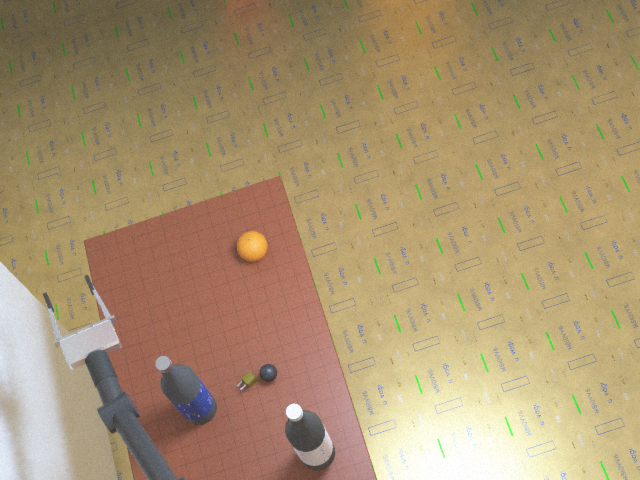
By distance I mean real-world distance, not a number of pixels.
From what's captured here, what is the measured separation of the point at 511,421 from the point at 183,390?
3.637 ft

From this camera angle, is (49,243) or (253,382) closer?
(253,382)

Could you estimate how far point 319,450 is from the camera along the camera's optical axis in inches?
87.59

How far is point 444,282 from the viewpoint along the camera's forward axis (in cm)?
319.9

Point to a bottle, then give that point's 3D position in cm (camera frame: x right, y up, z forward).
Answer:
(309, 438), at (-2.1, -39.0, 216.0)

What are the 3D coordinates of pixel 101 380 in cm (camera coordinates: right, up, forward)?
(-42.9, -27.6, 215.8)

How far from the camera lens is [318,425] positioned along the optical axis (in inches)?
85.58

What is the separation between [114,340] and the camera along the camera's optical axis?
2211 millimetres

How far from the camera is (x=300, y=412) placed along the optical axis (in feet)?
6.840

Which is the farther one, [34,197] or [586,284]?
[34,197]

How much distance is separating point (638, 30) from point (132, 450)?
2238 millimetres

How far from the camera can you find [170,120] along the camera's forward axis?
3.594 metres

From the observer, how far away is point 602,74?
3.424 meters

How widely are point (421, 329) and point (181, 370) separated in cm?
107.3

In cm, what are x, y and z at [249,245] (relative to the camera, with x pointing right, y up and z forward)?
(-16.2, -1.3, 252.7)

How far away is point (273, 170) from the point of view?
3452 mm

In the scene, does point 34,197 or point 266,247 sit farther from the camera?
point 34,197

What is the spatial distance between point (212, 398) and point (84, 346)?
1.100 feet
